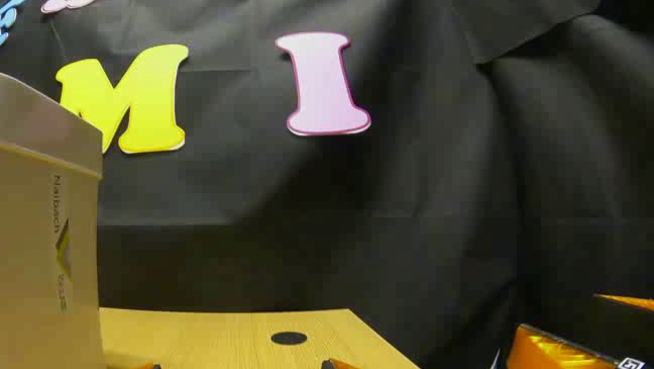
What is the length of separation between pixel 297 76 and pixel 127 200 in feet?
1.453

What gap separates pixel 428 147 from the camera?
63.8 centimetres

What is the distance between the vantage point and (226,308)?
0.523m

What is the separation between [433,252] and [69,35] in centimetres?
107.8

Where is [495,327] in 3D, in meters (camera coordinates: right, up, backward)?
(0.394, -0.321, -0.579)

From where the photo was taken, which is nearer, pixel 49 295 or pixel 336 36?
pixel 49 295

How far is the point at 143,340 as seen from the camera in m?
0.348

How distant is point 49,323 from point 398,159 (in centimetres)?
60.6

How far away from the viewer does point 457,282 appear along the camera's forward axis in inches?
23.26

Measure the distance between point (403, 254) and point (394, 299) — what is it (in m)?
0.098

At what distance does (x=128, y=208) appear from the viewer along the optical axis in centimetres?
52.3

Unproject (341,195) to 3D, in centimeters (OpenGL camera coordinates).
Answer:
(2.8, -2.3, -60.0)

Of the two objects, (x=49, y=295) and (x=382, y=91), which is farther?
(x=382, y=91)

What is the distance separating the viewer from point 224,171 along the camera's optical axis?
0.579 metres

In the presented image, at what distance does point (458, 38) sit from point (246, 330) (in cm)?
87.4

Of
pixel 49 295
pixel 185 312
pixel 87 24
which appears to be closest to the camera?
pixel 49 295

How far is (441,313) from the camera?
571 mm

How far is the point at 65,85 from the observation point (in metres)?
0.550

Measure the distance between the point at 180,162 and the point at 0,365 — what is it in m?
0.532

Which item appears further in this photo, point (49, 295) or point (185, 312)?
point (185, 312)

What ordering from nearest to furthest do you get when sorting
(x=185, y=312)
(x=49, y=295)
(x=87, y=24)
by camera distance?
1. (x=49, y=295)
2. (x=185, y=312)
3. (x=87, y=24)

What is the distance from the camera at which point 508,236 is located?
24.35 inches

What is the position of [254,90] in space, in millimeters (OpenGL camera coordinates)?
(-137, 223, -630)
